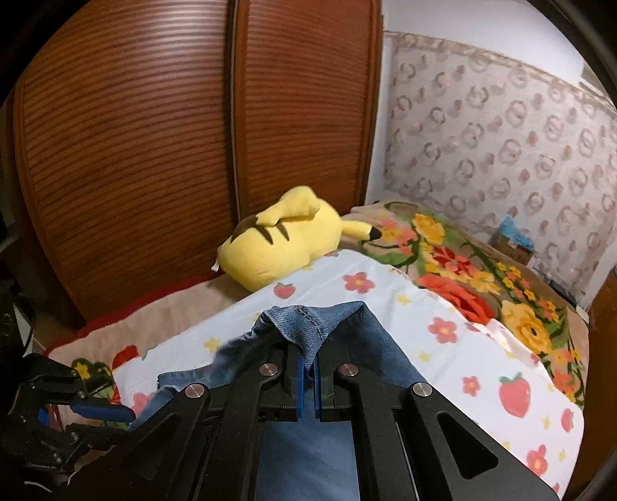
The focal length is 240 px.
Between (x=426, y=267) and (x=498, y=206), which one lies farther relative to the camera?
(x=498, y=206)

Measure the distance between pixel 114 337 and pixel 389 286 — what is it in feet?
2.524

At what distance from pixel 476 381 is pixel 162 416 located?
1.388 ft

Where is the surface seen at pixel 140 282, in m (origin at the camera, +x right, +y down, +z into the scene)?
(-0.507, 0.043, 0.641)

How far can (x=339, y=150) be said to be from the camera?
0.947m

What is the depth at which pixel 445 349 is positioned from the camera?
1.105 feet

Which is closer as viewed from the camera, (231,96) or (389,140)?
(231,96)

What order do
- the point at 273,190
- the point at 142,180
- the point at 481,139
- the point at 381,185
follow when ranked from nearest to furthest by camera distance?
the point at 142,180
the point at 273,190
the point at 481,139
the point at 381,185

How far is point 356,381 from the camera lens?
7.4cm

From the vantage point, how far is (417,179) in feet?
5.911

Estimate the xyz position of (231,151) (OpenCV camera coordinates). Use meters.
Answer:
(-0.212, -0.357, 0.645)

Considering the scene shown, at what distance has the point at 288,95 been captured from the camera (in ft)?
2.125

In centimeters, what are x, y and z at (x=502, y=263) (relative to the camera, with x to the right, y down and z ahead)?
(104.6, -2.8, 93.0)

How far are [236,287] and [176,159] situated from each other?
0.435m

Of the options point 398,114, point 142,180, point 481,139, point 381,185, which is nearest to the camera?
point 142,180

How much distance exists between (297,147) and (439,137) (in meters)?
1.438

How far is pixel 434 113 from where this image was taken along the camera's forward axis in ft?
4.568

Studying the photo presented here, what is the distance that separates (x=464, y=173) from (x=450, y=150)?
0.706 ft

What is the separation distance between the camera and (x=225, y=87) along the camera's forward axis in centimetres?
51.7

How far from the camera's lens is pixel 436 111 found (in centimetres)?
137.1

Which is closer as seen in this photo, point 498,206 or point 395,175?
point 498,206

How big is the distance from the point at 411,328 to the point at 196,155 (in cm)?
67.2

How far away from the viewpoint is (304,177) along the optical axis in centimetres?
89.2
